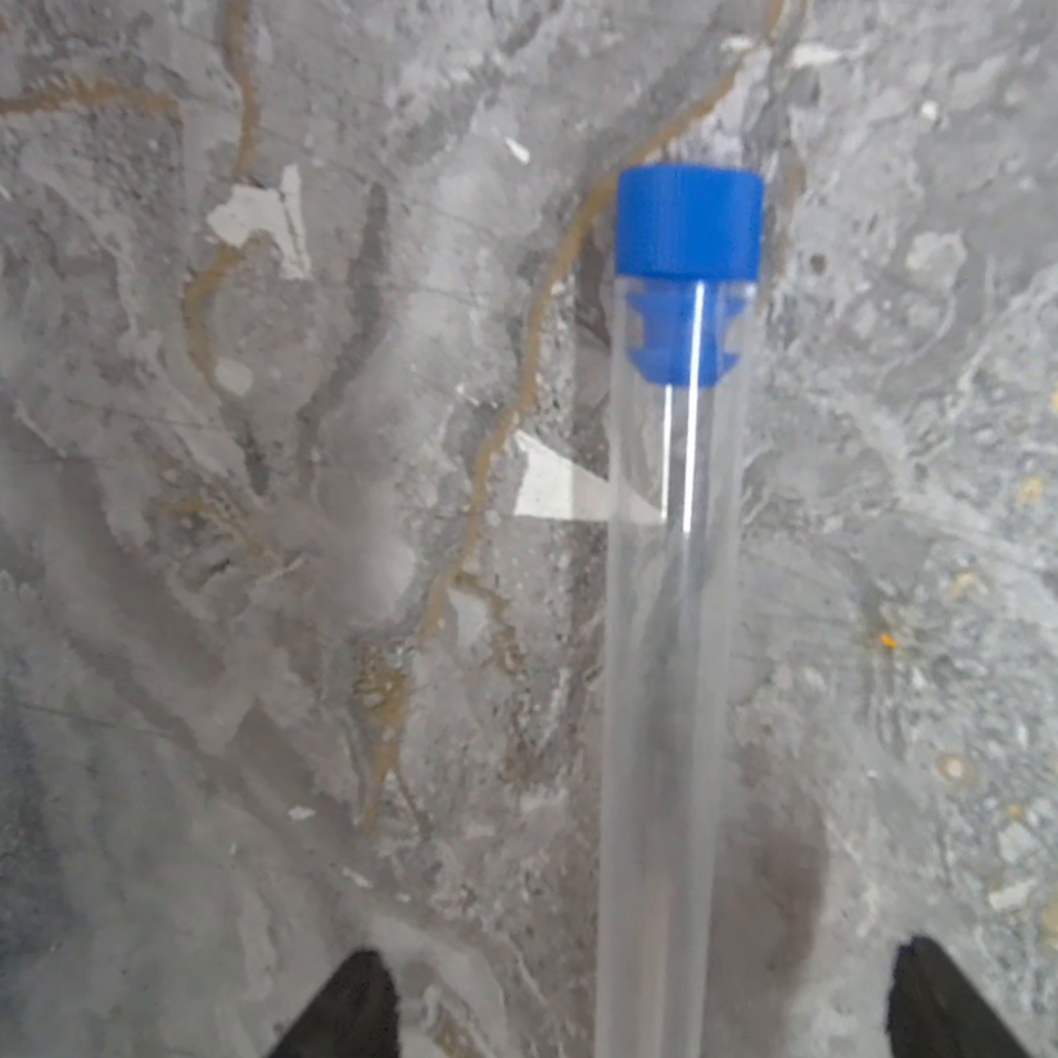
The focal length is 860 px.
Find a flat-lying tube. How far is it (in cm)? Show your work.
Location: (667, 705)
Opposite edges: (604, 702), (725, 710)
Span in the image = sqrt((725 - 604)^2 + (710 - 702)^2) = 121 px
True span: about 1.6 cm
Depth = focal length * true span / span in the image = 860 * 1.6 / 121 = 11.4 cm
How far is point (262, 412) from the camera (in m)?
0.112
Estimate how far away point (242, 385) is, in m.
0.111
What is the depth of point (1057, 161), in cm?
9.1
